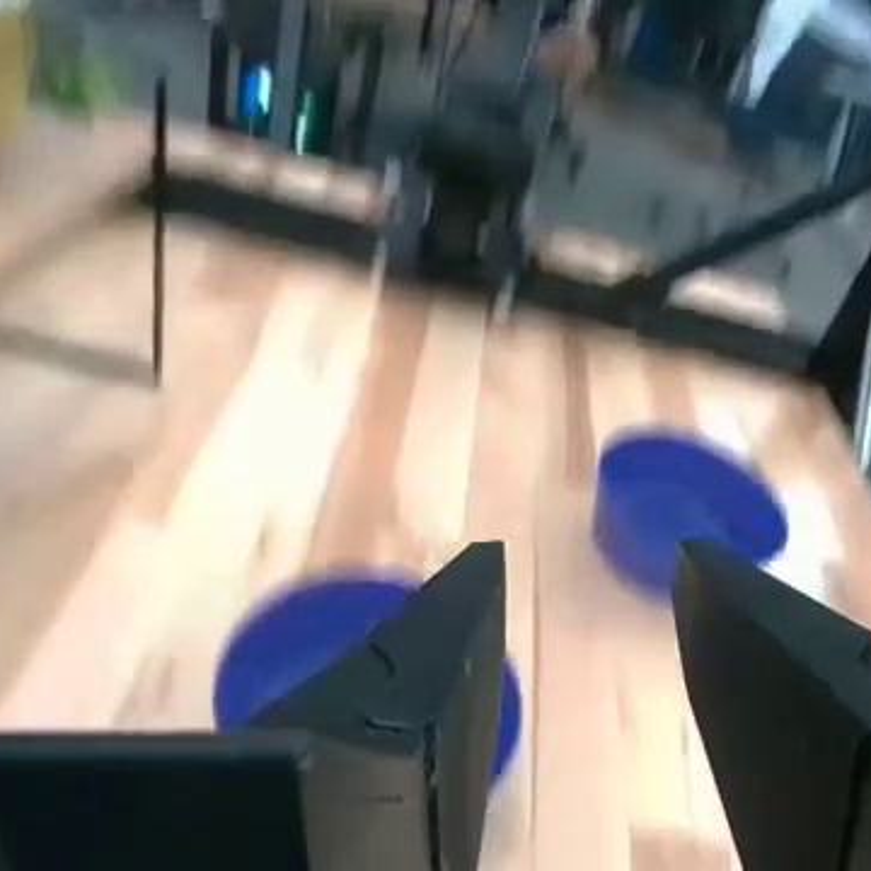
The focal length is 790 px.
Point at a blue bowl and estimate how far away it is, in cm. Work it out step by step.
Position in the image: (678, 494)
Edge pixels: (593, 512), (785, 512)
Size in pixels = 785 - 593 = 192 px
True size ≈ 12.2 cm
Distance = focal length * true size / size in pixels = 790 * 12.2 / 192 = 50.2 cm
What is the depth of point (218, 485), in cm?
44.3
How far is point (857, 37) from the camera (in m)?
3.072
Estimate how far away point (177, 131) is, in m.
0.806
